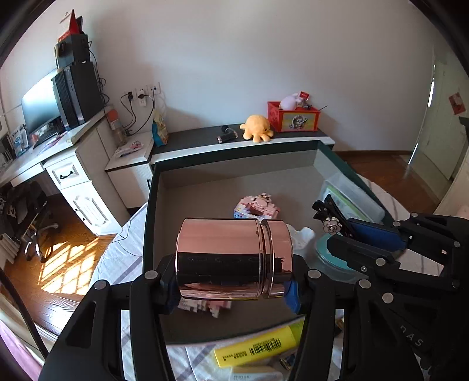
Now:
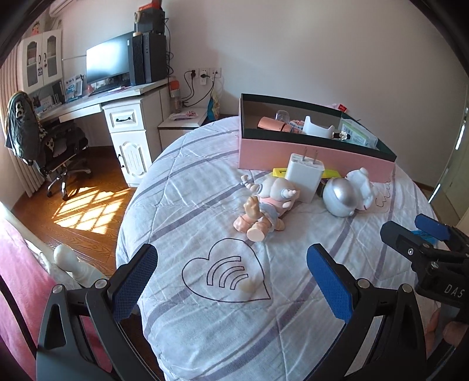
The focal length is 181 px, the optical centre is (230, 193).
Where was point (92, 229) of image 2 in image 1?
[76, 291]
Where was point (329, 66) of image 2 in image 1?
[282, 51]
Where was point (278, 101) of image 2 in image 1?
[215, 156]
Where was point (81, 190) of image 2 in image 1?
[54, 247]
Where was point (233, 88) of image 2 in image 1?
[177, 101]
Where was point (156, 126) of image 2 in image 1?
[103, 168]
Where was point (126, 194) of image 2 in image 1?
[96, 245]
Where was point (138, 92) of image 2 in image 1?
[70, 143]
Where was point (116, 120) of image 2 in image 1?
[60, 177]
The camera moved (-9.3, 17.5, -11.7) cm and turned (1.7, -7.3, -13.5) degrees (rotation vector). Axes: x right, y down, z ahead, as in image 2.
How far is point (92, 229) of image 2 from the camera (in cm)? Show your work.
In image 1: (76, 291)
Lens distortion: too large to triangulate
Depth ≈ 93.9 cm
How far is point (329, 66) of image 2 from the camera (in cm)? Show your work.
In image 1: (282, 51)
Lens distortion: too large to triangulate
Depth ≈ 100.1 cm
